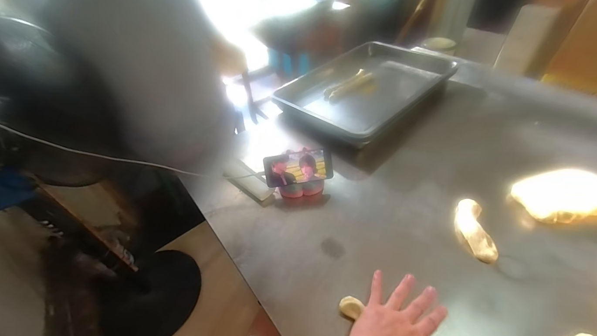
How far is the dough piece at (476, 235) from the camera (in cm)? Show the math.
Opposite edges: (464, 198), (489, 263)
Actual span parallel to the image plane ≈ 14.6 cm
Span in pixels = √((489 − 464)² + (263 − 198)²) = 70 px
Focal length ≈ 250 px
Distance from the camera = focal length × actual span ÷ span in pixels = 250 × 14.6 ÷ 70 = 52.1 cm
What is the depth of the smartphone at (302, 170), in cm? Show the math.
Opposite edges: (264, 172), (331, 161)
Actual span parallel to the image plane ≈ 17.0 cm
Span in pixels = √((331 − 264)² + (172 − 161)²) = 68 px
Distance from the camera = focal length × actual span ÷ span in pixels = 250 × 17.0 ÷ 68 = 62.5 cm
